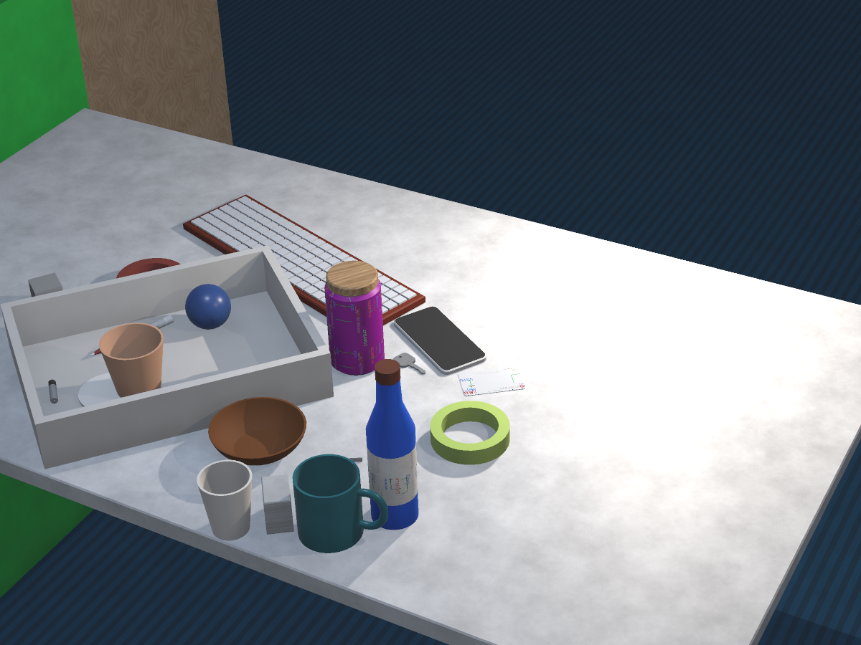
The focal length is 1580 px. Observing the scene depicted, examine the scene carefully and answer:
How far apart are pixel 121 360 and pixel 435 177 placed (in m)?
2.358

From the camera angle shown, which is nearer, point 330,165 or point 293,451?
point 293,451

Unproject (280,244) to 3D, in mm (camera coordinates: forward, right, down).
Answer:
(2492, -236, -124)

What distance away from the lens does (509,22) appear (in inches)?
206.04

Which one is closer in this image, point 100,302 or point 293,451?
point 293,451

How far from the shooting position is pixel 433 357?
88.49 inches

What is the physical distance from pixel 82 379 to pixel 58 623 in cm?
96.2

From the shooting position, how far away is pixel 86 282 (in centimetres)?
244.8

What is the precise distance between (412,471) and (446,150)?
2686mm

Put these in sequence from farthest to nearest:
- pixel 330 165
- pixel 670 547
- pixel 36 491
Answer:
1. pixel 330 165
2. pixel 36 491
3. pixel 670 547

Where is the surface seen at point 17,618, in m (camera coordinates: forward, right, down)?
(3.045, -0.794, 0.569)

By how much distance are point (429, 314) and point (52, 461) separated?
1.939 ft

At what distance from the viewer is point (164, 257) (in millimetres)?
2500

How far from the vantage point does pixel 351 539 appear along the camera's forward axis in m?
1.938

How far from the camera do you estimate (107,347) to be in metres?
2.182

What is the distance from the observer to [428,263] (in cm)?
246.7

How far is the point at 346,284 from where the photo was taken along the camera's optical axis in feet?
7.058

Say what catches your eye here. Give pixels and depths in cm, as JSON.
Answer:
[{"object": "ball", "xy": [208, 307], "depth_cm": 228.6}, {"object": "mug", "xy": [333, 513], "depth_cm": 190.0}]
